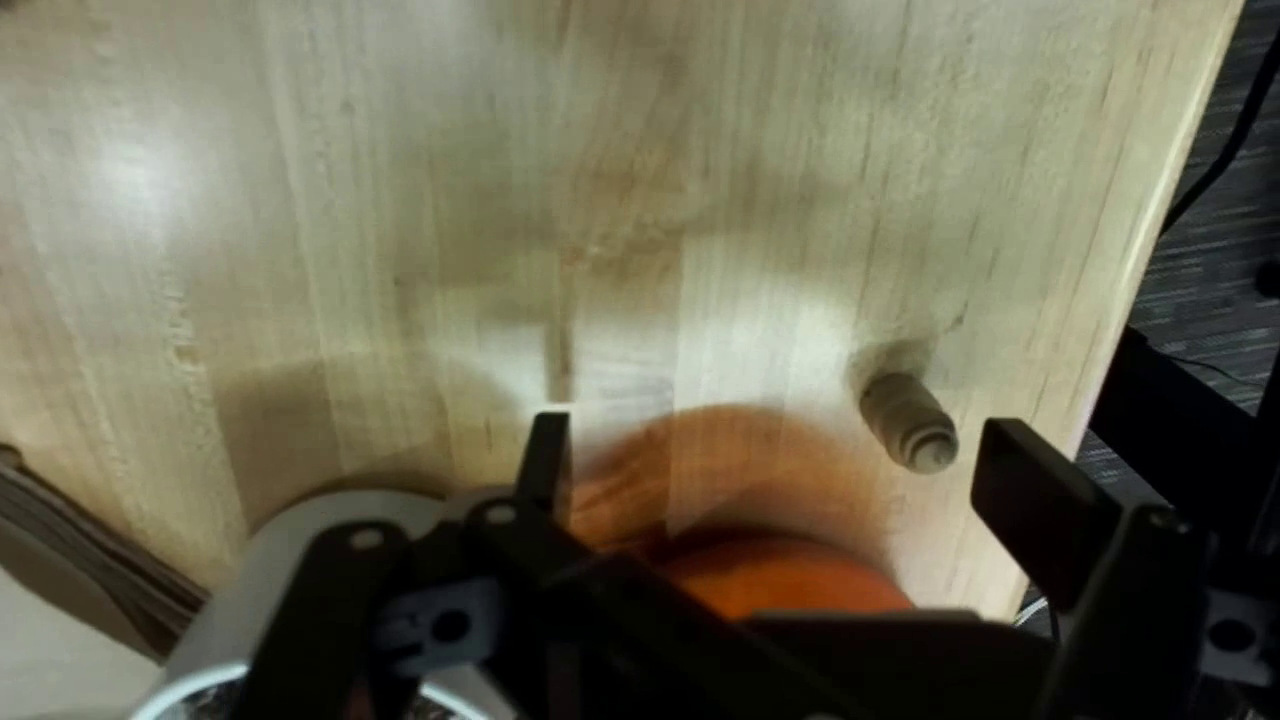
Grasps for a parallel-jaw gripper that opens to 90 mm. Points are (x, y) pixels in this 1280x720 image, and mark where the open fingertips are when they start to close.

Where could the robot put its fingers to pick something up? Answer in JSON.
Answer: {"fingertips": [[831, 451], [973, 364]]}

